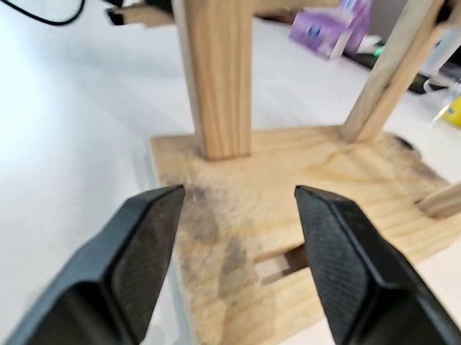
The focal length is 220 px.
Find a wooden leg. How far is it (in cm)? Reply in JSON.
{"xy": [215, 28], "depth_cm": 12.2}
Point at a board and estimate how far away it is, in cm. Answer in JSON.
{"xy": [239, 222], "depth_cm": 13.5}
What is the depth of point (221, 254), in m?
0.119
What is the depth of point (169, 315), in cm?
10.7
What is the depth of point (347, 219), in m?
0.064
